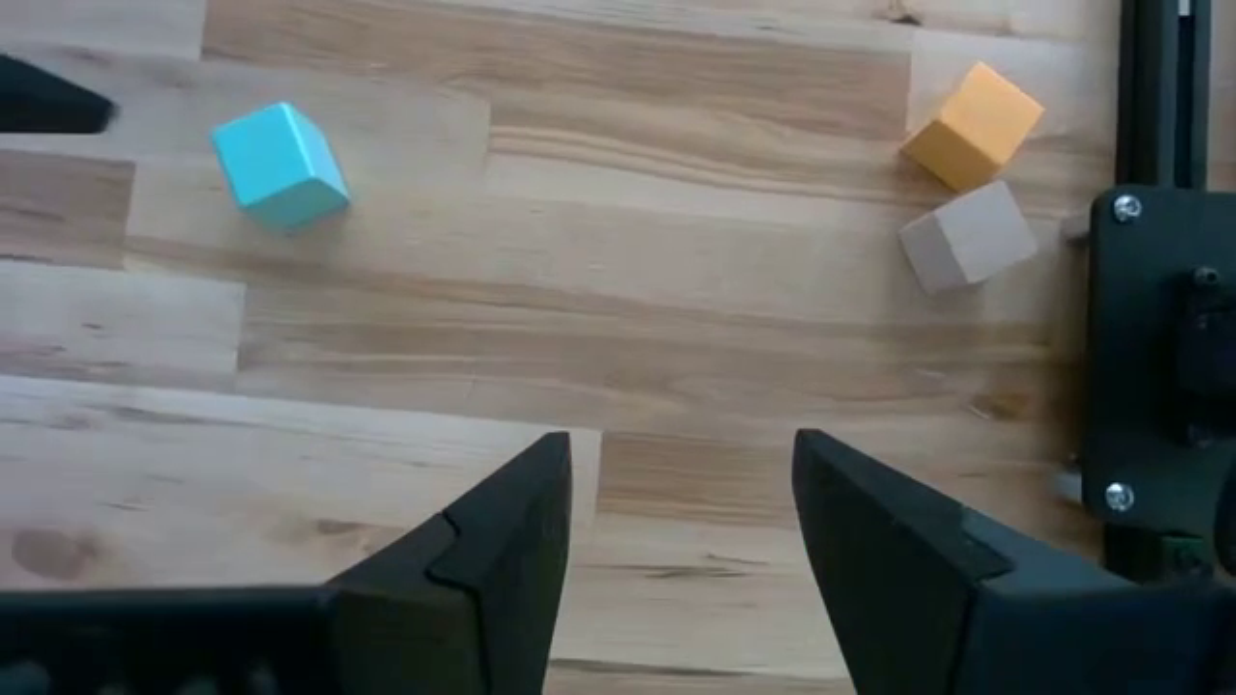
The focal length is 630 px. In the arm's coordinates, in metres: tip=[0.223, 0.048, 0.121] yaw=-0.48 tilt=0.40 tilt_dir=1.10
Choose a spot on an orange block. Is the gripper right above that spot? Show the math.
Orange block: at (974, 122)
Where the gripper would land: (657, 412)
Error right in the image ≈ 0.115 m
Error up in the image ≈ 0.107 m
Image right, in the arm's axes = (cos(yaw), sin(yaw)) = (cos(-0.48), sin(-0.48)) = (0.887, -0.462)
Image up, in the arm's axes = (-sin(yaw), cos(yaw)) = (0.462, 0.887)
Move = error right * image right + error up * image up = 0.115 * (0.887, -0.462) + 0.107 * (0.462, 0.887) = (0.151, 0.042) m
Goal = tip + move = (0.223, 0.048) + (0.151, 0.042) = (0.374, 0.090) m
Distance to move = sqrt(0.151^2 + 0.042^2) = 0.157 m
Lined up (within 0.02 m)? 0.157 >= 0.02, so no
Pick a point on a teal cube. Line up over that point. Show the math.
Teal cube: at (280, 165)
Where the gripper would land: (657, 412)
Error right in the image ≈ -0.134 m
Error up in the image ≈ 0.089 m
Image right, in the arm's axes = (cos(yaw), sin(yaw)) = (cos(-0.48), sin(-0.48)) = (0.887, -0.462)
Image up, in the arm's axes = (-sin(yaw), cos(yaw)) = (0.462, 0.887)
Move = error right * image right + error up * image up = -0.134 * (0.887, -0.462) + 0.089 * (0.462, 0.887) = (-0.078, 0.141) m
Goal = tip + move = (0.223, 0.048) + (-0.078, 0.141) = (0.145, 0.189) m
Distance to move = sqrt((-0.078)^2 + 0.141^2) = 0.161 m
Lined up to begin with (within 0.02 m)? 0.161 >= 0.02, so no
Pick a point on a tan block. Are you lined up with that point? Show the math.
Tan block: at (968, 236)
Where the gripper would land: (657, 412)
Error right in the image ≈ 0.112 m
Error up in the image ≈ 0.065 m
Image right, in the arm's axes = (cos(yaw), sin(yaw)) = (cos(-0.48), sin(-0.48)) = (0.887, -0.462)
Image up, in the arm's axes = (-sin(yaw), cos(yaw)) = (0.462, 0.887)
Move = error right * image right + error up * image up = 0.112 * (0.887, -0.462) + 0.065 * (0.462, 0.887) = (0.129, 0.006) m
Goal = tip + move = (0.223, 0.048) + (0.129, 0.006) = (0.352, 0.054) m
Distance to move = sqrt(0.129^2 + 0.006^2) = 0.129 m
Lined up (within 0.02 m)? 0.129 >= 0.02, so no
